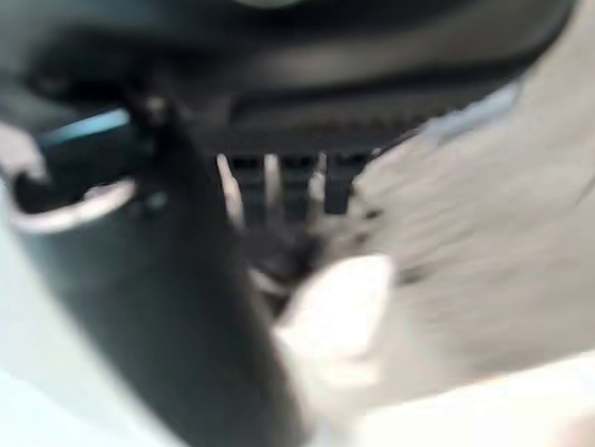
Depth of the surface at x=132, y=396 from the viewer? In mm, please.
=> 79 mm
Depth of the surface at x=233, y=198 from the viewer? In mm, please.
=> 120 mm
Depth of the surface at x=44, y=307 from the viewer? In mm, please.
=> 245 mm
